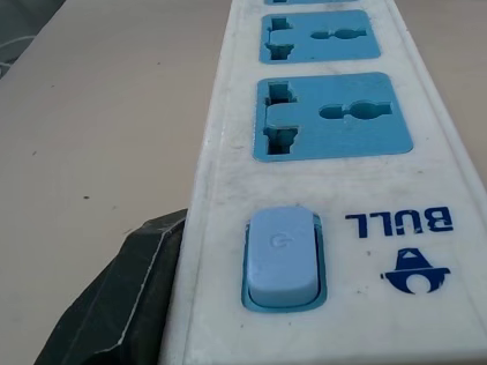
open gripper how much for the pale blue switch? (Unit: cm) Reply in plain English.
About 1.0 centimetres, judging by the image.
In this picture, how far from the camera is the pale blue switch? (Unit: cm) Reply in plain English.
Its depth is about 6.9 centimetres.
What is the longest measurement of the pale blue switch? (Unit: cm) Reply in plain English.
It's 1.6 centimetres long.
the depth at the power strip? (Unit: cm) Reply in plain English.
Estimated at 6.8 centimetres.
